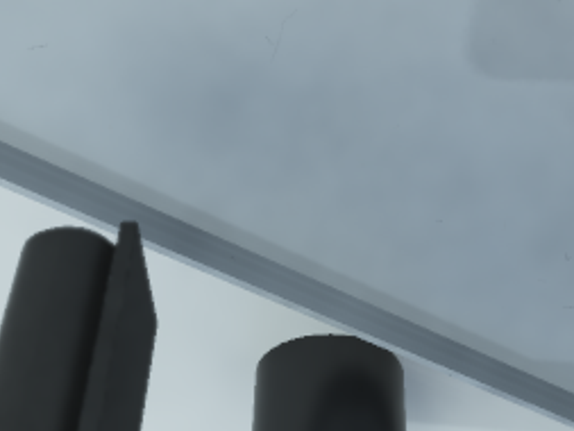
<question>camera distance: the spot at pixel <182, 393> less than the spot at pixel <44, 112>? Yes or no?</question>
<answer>No.</answer>
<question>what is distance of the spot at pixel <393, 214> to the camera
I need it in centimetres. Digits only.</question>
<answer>20.1</answer>
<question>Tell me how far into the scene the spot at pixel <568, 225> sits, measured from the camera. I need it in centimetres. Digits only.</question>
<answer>20.2</answer>
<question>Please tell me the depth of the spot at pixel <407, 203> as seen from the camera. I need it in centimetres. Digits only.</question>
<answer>19.9</answer>
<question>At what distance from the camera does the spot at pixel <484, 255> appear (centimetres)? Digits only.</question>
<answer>21.0</answer>
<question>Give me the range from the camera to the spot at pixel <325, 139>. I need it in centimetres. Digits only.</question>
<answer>18.6</answer>
